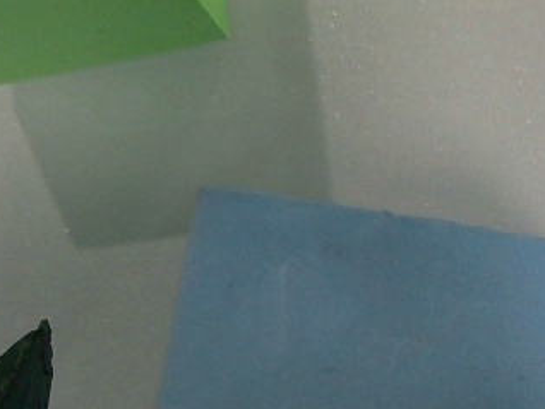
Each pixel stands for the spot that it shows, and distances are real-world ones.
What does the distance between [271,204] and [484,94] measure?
84 mm

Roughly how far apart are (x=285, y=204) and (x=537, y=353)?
33 mm

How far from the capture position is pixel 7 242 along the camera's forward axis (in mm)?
167

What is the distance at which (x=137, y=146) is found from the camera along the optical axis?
0.162 m

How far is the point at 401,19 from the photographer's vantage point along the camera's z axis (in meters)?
0.153

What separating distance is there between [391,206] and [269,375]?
0.254 ft

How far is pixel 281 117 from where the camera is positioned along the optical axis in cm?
15.6

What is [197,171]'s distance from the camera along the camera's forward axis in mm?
159

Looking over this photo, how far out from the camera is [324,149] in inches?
6.07

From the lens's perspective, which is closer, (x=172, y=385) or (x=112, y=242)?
(x=172, y=385)

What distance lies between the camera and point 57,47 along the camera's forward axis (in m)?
0.147

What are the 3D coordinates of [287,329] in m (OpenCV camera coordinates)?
(0.002, 0.015, 0.080)

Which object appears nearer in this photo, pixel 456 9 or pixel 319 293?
pixel 319 293

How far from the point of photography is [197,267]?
83 millimetres

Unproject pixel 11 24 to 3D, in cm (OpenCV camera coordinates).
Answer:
(-5.1, -3.5, 13.1)

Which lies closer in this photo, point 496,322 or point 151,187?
point 496,322

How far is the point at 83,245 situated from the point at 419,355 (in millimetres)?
106

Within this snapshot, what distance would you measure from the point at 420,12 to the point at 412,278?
0.092 meters

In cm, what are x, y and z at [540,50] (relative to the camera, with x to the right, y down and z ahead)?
(5.8, -3.3, 14.7)

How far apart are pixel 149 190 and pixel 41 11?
0.050 m

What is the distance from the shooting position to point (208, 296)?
0.082m
